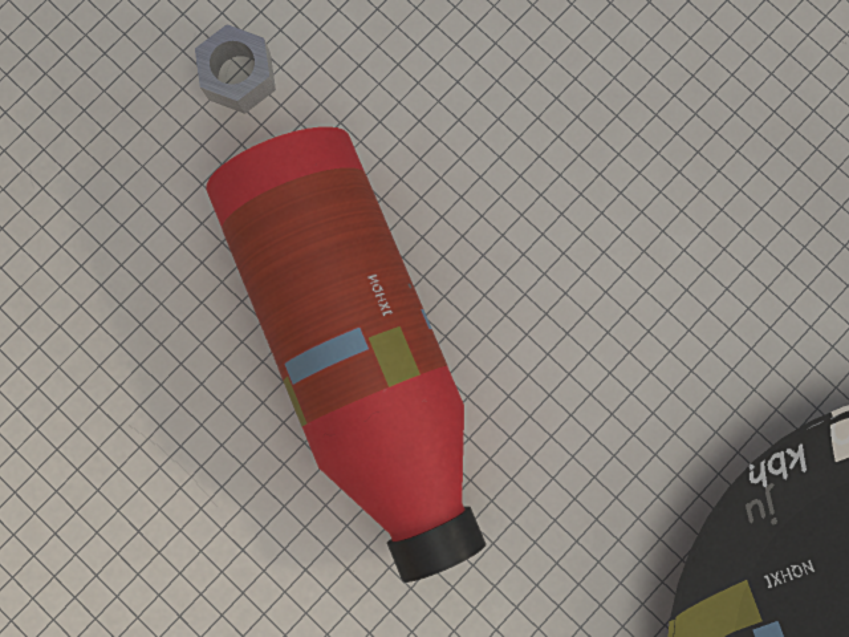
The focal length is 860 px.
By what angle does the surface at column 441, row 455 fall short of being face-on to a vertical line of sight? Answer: 44 deg
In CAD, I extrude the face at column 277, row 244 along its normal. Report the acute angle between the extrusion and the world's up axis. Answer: 20 deg
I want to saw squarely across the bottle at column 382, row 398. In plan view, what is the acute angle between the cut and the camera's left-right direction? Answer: 24 deg
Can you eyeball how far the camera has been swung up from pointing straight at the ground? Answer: 6 deg
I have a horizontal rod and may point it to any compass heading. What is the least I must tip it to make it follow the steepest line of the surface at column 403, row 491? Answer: 26 deg
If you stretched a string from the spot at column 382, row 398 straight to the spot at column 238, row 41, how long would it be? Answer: 148 millimetres
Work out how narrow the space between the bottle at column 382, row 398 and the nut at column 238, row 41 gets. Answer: 32 millimetres
